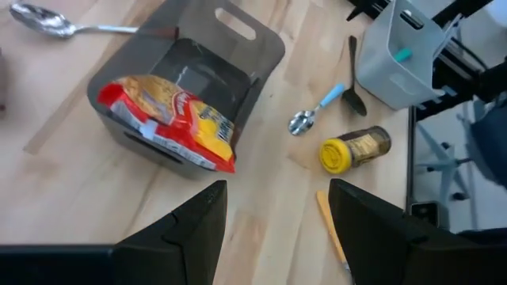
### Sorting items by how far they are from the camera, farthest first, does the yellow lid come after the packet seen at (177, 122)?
no

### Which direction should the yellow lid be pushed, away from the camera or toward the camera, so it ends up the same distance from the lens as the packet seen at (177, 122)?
toward the camera

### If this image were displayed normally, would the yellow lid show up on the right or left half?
right

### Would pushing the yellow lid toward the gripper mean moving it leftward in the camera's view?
yes

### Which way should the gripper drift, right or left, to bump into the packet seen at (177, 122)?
left

